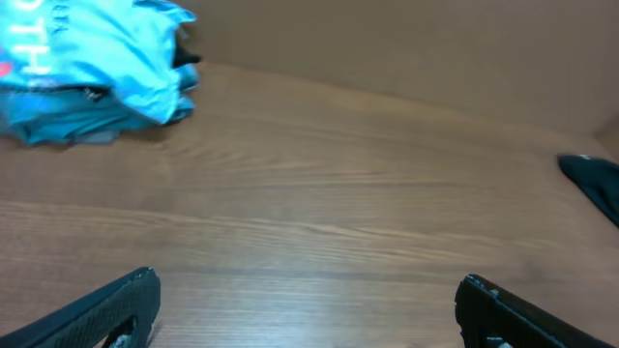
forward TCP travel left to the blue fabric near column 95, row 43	33.7 centimeters
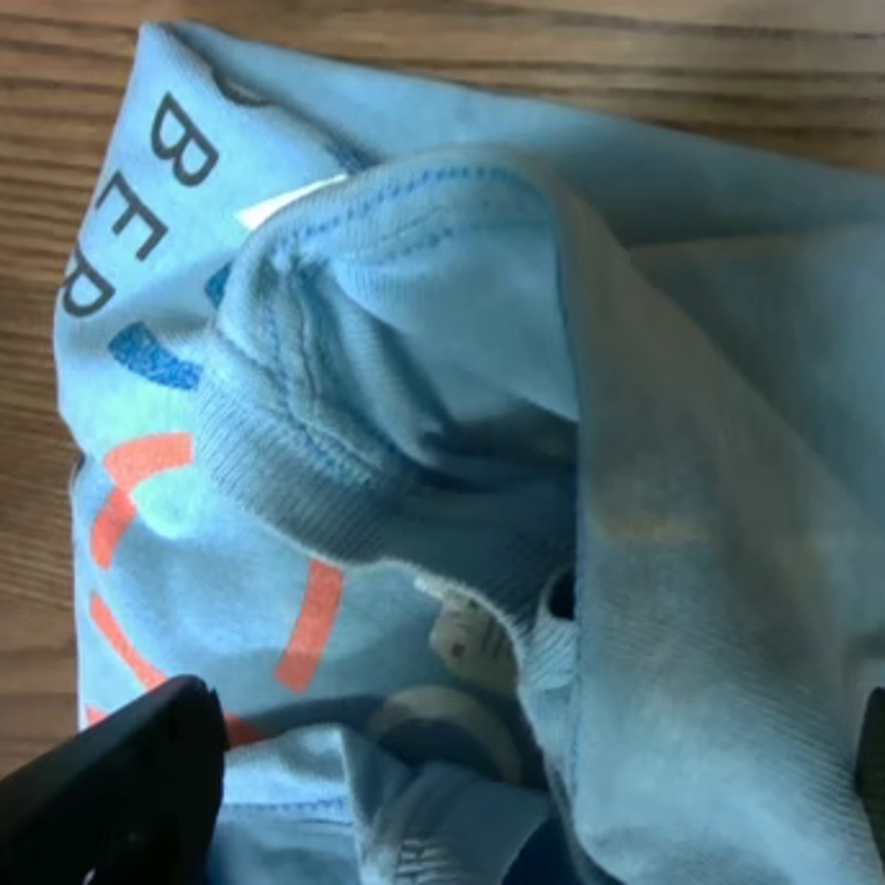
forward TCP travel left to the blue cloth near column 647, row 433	1.1 centimeters
